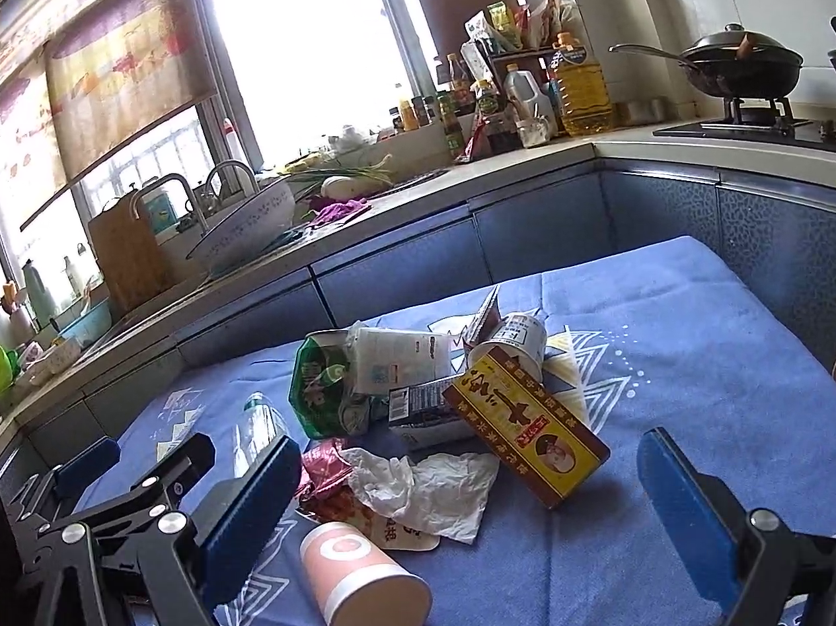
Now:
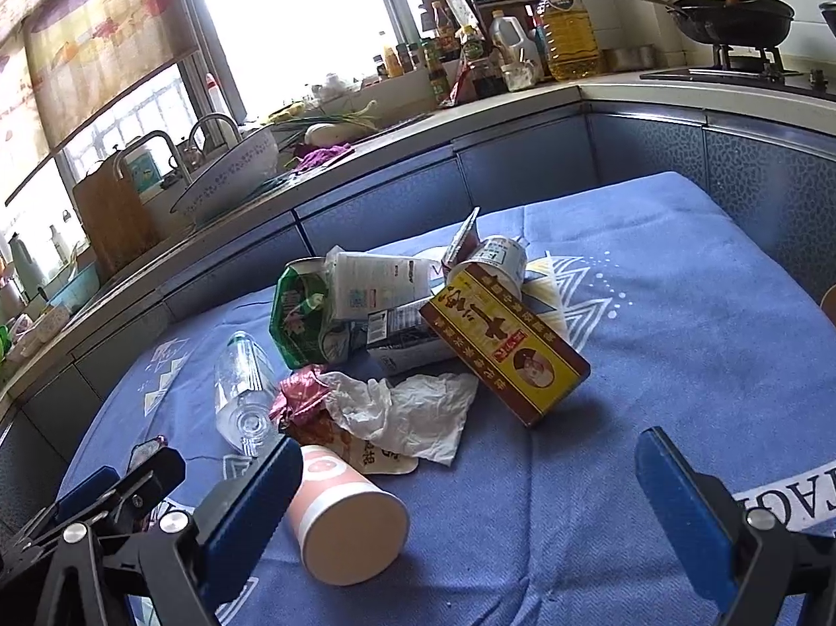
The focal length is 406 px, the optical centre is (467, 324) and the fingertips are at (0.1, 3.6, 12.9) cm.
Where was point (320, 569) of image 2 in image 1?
out of view
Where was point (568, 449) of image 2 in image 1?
[587, 530]
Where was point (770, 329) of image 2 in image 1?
[784, 403]
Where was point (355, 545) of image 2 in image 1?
[380, 622]
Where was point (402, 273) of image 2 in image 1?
[424, 348]
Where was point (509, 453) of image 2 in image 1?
[530, 533]
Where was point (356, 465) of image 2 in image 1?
[378, 542]
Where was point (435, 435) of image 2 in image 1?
[456, 515]
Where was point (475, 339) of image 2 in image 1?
[498, 424]
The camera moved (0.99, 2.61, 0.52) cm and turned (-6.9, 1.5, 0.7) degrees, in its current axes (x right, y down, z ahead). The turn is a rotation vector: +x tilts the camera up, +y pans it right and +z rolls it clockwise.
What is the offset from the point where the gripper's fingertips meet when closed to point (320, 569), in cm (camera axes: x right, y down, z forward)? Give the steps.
In image 1: out of view, so can't triangulate
Estimated depth: about 19.3 cm
Right of the camera: about -8.5 cm
Down from the camera: about 14.3 cm
From the fingertips = (right, down, depth) - fingertips = (-8.5, 14.3, 19.3) - (0.1, 3.6, 12.9) = (-8.6, 10.7, 6.4) cm
Between the fingers? no
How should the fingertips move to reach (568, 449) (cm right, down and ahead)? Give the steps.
In image 1: (587, 530)
Lens distortion: too large to triangulate
Estimated depth: about 25.2 cm
Right of the camera: about 6.7 cm
Down from the camera: about 8.2 cm
From the fingertips = (right, down, depth) - fingertips = (6.7, 8.2, 25.2) - (0.1, 3.6, 12.9) = (6.6, 4.6, 12.3) cm
Between the fingers? no
